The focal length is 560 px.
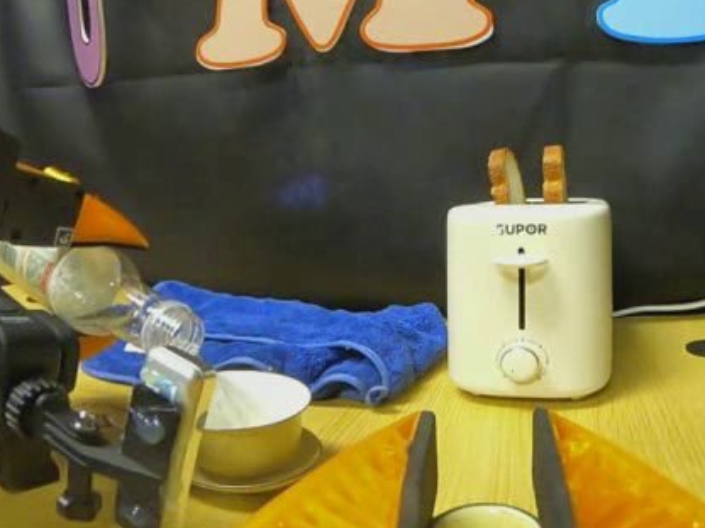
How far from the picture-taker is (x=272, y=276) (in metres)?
0.74

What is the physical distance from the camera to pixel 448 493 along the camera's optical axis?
0.927 ft

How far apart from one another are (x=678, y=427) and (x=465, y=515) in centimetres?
28.0

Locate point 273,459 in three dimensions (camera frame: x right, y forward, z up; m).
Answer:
(-0.048, 0.280, -0.122)

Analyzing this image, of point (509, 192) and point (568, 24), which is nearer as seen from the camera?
point (509, 192)

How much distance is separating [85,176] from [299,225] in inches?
15.67

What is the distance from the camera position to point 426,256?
654 millimetres

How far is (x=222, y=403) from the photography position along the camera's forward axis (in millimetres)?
305

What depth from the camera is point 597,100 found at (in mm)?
522

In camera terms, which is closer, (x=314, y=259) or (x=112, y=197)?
(x=314, y=259)

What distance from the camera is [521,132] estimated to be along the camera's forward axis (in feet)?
1.86

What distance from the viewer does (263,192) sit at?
70.1cm

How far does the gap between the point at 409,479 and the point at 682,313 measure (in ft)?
1.90

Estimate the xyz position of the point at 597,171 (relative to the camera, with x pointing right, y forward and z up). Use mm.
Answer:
(269, 542, 113)

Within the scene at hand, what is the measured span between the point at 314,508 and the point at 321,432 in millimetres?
282

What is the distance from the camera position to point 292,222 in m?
0.70

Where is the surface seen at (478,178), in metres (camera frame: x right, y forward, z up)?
(0.144, 0.600, 0.111)

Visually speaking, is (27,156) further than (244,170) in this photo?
Yes

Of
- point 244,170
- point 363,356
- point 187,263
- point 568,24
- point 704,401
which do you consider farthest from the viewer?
point 187,263

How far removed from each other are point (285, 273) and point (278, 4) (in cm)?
39.8

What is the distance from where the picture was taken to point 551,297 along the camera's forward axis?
0.37 metres

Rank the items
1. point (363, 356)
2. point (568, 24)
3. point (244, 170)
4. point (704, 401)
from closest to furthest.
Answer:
point (704, 401) < point (363, 356) < point (568, 24) < point (244, 170)

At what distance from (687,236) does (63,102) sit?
0.94 m
